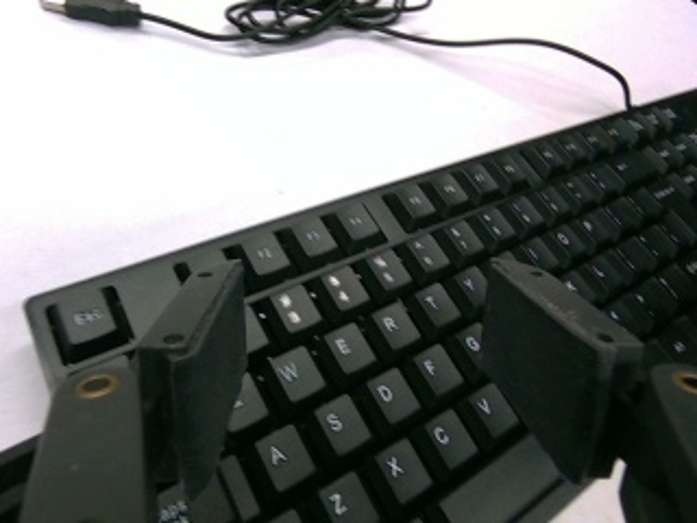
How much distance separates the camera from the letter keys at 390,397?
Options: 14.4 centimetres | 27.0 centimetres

14.4 centimetres

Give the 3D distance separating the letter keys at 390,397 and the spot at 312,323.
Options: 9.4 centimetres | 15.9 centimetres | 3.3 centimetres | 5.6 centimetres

3.3 centimetres

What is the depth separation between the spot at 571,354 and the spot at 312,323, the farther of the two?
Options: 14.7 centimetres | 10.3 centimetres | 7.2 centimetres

7.2 centimetres

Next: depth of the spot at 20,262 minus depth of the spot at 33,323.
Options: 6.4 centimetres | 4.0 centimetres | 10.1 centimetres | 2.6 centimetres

2.6 centimetres

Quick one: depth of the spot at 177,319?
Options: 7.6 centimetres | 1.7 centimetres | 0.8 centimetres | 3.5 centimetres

7.6 centimetres

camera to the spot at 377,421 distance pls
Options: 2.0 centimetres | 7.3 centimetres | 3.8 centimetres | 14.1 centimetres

14.1 centimetres

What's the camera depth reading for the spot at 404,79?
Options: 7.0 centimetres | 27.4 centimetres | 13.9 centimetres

27.4 centimetres

